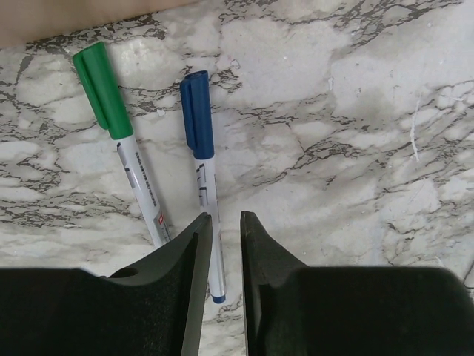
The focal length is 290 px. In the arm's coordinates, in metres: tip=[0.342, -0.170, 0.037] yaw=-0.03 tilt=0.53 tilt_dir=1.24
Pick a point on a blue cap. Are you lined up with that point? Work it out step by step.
Blue cap: at (197, 111)
Going straight down, the gripper lands at: (220, 200)
Gap right in the image ≈ -0.012 m
Gap up in the image ≈ 0.053 m
Image right, in the arm's axes = (cos(yaw), sin(yaw)) = (cos(-0.03), sin(-0.03)) = (1.000, -0.030)
Image up, in the arm's axes = (-sin(yaw), cos(yaw)) = (0.030, 1.000)
Move = gap right × image right + gap up × image up = -0.012 × (1.000, -0.030) + 0.053 × (0.030, 1.000) = (-0.010, 0.053) m
New position = tip + move = (0.342, -0.170) + (-0.010, 0.053) = (0.332, -0.117) m
Distance to move = √((-0.010)² + 0.053²) = 0.054 m
Lined up (within 0.02 m)? 0.054 ≥ 0.02, so no
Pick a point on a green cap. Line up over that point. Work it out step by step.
Green cap: at (104, 89)
Going straight down, the gripper lands at: (220, 200)
Gap right in the image ≈ -0.052 m
Gap up in the image ≈ 0.063 m
Image right, in the arm's axes = (cos(yaw), sin(yaw)) = (cos(-0.03), sin(-0.03)) = (1.000, -0.030)
Image up, in the arm's axes = (-sin(yaw), cos(yaw)) = (0.030, 1.000)
Move = gap right × image right + gap up × image up = -0.052 × (1.000, -0.030) + 0.063 × (0.030, 1.000) = (-0.050, 0.065) m
New position = tip + move = (0.342, -0.170) + (-0.050, 0.065) = (0.292, -0.105) m
Distance to move = √((-0.050)² + 0.065²) = 0.082 m
Lined up already (within 0.02 m)? 0.082 ≥ 0.02, so no
